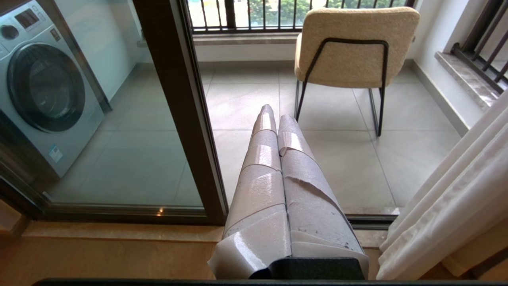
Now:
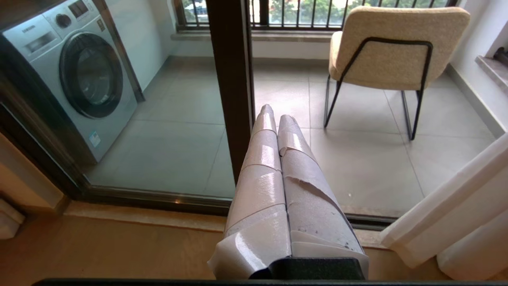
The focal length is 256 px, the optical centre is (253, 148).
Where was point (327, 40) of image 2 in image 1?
[294, 41]
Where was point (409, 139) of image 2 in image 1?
[376, 135]
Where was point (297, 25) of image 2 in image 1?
[264, 27]
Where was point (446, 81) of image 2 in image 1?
[410, 77]
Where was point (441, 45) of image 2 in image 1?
[396, 43]
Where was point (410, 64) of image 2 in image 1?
[369, 63]
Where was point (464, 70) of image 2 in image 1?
[425, 66]
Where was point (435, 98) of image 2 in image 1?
[400, 94]
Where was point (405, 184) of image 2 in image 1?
[374, 180]
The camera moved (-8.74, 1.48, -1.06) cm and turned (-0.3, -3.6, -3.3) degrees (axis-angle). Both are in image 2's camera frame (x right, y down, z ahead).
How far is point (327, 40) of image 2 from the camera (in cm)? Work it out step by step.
In image 1: (294, 41)
Lens distortion: small
Corrected for the turn = (294, 41) rotated by (0.3, 3.6, 3.3) degrees = (317, 41)
Disparity in x = 317 - 327 = -10 px
Pixels from centre = 317 - 253 = 64 px
Depth = (focal length · move right - pixels from centre · move ahead) / disparity = (256 · (-8.74) - 64 · (-1.06)) / (-10) = (-2237.44 - (-67.84)) / (-10) = -2169.6 / (-10) = 217.0 cm
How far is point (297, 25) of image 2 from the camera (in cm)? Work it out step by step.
In image 1: (264, 27)
Lens distortion: small
Corrected for the turn = (264, 27) rotated by (0.3, 3.6, 3.3) degrees = (287, 26)
Disparity in x = 287 - 297 = -10 px
Pixels from centre = 287 - 253 = 34 px
Depth = (focal length · move right - pixels from centre · move ahead) / disparity = (256 · (-8.74) - 34 · (-1.06)) / (-10) = (-2237.44 - (-36.04)) / (-10) = -2201.4 / (-10) = 220.1 cm
